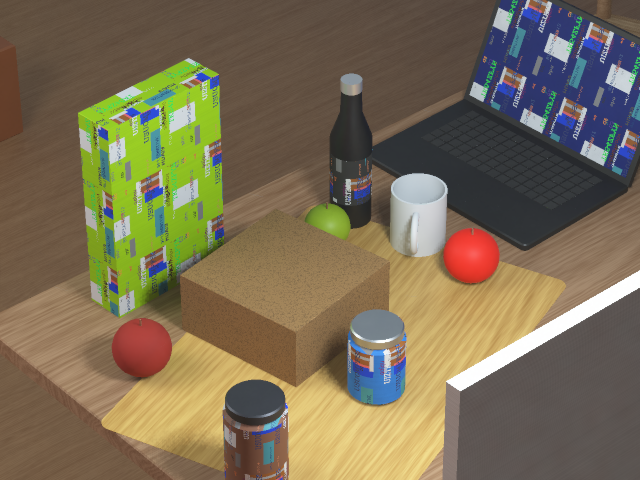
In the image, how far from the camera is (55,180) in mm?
4694

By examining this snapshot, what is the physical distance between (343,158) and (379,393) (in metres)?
0.416

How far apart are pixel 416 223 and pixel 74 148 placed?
70.89 inches

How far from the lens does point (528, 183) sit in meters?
3.312

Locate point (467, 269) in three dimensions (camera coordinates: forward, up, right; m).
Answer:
(3.093, -0.040, 0.201)

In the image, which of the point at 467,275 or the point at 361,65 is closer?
the point at 467,275

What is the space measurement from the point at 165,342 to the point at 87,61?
7.331 ft

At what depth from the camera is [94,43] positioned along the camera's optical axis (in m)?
5.149

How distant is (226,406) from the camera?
2717 millimetres

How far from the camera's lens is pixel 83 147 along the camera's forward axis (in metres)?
2.954

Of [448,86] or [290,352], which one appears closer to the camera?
[290,352]

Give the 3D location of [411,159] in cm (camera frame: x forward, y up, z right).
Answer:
(336.6, 11.9, 13.6)

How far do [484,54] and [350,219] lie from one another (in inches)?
16.13

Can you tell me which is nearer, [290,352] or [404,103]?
[290,352]

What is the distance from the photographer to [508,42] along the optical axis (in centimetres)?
344.4

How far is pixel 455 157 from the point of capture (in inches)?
132.71

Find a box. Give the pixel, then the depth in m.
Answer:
[282,295], 2.958 m

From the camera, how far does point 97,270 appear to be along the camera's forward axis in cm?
305.9
